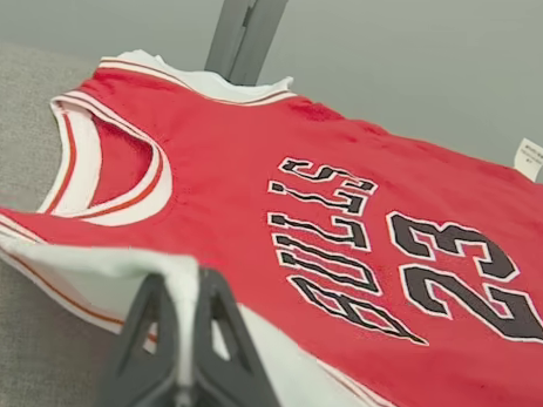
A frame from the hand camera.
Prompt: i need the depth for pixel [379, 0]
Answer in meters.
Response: 0.767 meters

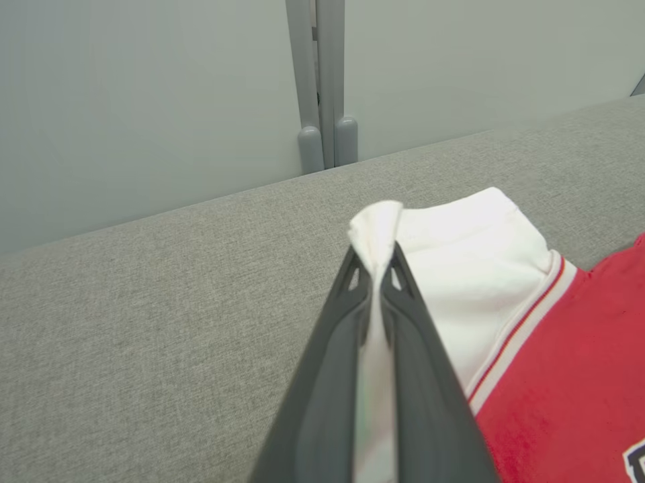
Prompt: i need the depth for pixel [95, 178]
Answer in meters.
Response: 0.476 meters

